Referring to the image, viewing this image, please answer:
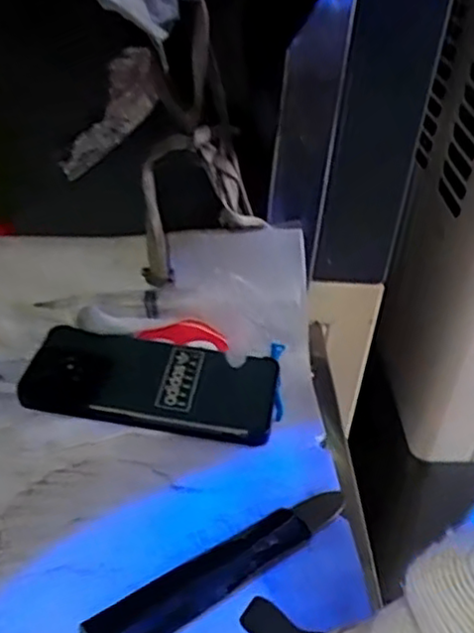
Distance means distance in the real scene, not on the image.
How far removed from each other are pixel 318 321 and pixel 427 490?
0.353 m

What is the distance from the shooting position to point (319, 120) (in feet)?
1.544

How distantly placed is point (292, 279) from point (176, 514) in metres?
0.196

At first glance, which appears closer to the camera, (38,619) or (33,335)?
(38,619)

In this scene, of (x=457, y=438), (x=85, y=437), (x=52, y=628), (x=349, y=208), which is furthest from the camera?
(x=457, y=438)

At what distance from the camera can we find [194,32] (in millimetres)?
384

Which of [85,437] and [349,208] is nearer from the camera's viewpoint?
[85,437]

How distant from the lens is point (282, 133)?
18.52 inches

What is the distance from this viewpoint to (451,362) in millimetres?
737

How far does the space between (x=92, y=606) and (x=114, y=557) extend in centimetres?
3.2

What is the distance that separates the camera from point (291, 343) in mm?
511

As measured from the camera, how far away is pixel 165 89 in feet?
1.343

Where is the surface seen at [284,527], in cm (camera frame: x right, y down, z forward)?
(2.6, 11.7, 36.8)

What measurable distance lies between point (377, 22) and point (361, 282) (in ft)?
0.656

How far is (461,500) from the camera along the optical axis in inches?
32.02

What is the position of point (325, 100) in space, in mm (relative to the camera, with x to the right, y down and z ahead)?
(58, -138, 463)

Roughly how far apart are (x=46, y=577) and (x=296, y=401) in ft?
0.684

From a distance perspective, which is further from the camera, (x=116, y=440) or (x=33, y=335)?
(x=33, y=335)

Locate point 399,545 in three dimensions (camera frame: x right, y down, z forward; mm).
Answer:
(197, 277, 802)

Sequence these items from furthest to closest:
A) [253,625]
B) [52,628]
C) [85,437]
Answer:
[85,437] → [52,628] → [253,625]

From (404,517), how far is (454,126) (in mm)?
453

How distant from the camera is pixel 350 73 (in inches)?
17.96

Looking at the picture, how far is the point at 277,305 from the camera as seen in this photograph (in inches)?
19.76
